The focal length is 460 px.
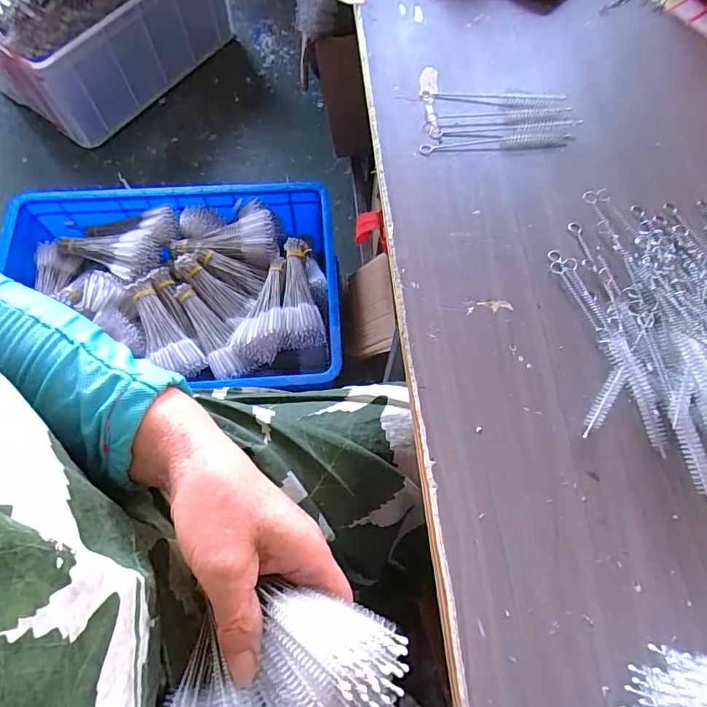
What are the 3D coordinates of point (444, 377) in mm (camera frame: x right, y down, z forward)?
(62, 17, 315)

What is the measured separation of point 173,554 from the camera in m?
0.280

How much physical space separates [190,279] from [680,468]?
2.532 feet

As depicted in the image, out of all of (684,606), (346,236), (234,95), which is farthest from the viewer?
(234,95)

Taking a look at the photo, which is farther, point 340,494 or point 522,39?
point 522,39

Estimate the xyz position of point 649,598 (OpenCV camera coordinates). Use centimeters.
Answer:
(17.3, 14.3, 26.9)

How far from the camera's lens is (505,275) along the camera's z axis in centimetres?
34.4

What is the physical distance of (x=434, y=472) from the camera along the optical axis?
0.961 feet

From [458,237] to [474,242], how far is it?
0.043ft

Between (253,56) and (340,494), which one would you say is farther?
(253,56)

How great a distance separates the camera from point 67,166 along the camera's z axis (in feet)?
4.084

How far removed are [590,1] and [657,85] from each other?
11.2 cm

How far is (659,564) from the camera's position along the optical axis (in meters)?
0.276

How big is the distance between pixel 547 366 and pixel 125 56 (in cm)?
143.9

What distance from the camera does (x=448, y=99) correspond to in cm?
39.7

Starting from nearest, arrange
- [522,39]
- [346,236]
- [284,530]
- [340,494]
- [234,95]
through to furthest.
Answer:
1. [284,530]
2. [340,494]
3. [522,39]
4. [346,236]
5. [234,95]

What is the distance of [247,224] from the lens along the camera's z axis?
871mm

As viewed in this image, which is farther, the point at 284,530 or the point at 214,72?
the point at 214,72

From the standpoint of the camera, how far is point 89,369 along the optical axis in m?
0.256

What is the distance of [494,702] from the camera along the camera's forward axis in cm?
25.1

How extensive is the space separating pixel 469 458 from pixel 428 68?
0.338m

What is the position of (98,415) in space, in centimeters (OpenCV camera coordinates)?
(-13.5, 3.3, 24.5)

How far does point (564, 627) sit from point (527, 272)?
232 mm
